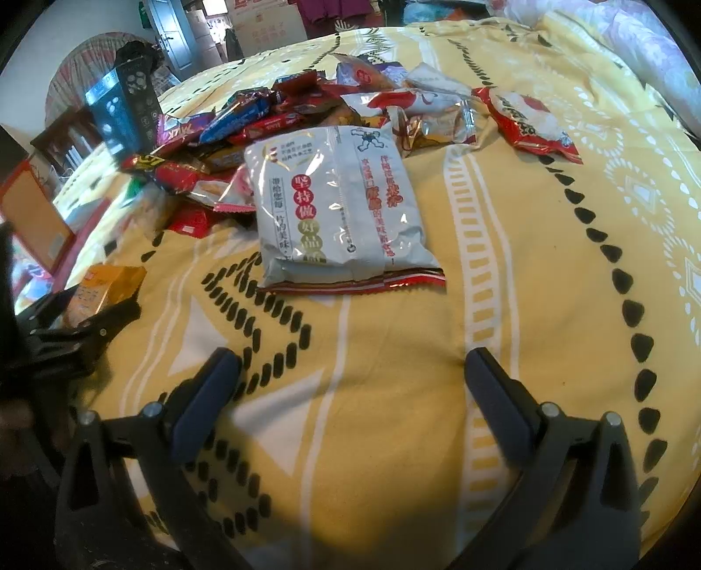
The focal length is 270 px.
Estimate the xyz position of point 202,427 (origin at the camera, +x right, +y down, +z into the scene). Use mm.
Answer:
(-48, 50, 71)

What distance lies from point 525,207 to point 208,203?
20.9cm

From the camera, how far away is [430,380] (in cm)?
9.6

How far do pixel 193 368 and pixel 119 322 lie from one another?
0.088 metres

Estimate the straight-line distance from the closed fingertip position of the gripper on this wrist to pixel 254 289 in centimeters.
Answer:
5.8

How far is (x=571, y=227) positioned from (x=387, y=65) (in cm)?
25.4

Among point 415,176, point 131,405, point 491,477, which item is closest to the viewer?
point 491,477

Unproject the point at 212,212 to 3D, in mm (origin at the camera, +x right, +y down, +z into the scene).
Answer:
(-96, -48, 174)

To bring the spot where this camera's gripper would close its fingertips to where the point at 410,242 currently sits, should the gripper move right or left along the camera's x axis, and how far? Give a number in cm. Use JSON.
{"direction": "right", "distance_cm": 2.8}

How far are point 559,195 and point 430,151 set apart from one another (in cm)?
10.4

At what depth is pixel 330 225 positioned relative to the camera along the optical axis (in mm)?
115

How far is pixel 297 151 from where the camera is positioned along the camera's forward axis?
4.92 inches

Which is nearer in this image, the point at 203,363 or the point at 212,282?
the point at 203,363

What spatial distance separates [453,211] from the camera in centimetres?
14.7

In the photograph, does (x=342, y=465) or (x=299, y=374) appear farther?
(x=299, y=374)

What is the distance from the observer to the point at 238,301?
0.432 ft

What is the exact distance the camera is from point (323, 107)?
0.595 ft

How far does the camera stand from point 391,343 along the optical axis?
10.8 centimetres

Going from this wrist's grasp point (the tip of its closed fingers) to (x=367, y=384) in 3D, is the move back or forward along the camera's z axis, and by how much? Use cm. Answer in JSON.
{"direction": "back", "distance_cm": 3.1}

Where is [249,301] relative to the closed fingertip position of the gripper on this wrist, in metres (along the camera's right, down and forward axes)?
(-0.049, -0.025, 0.001)

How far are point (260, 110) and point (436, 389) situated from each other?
22.5cm

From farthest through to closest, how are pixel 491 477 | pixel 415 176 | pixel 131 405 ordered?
pixel 415 176 > pixel 131 405 > pixel 491 477

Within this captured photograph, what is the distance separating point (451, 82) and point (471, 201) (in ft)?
0.567

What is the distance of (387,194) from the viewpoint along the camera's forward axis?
0.121 metres

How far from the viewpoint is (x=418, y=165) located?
17.4 cm

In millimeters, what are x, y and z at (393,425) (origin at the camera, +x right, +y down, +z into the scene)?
(18, 54, 88)

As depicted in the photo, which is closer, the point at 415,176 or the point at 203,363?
the point at 203,363
